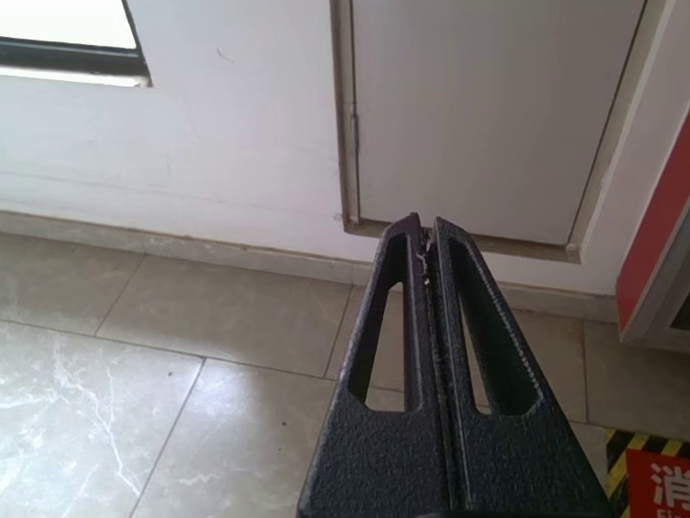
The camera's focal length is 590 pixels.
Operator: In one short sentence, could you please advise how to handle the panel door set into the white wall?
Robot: Please open it slowly and gently by its free edge, without forcing it or straining its hinges.
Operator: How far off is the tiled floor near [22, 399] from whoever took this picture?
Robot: 1.35 m
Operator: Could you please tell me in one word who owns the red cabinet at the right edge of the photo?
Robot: Unknown
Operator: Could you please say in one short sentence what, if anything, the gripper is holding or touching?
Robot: The gripper does not appear to be holding or touching any object.
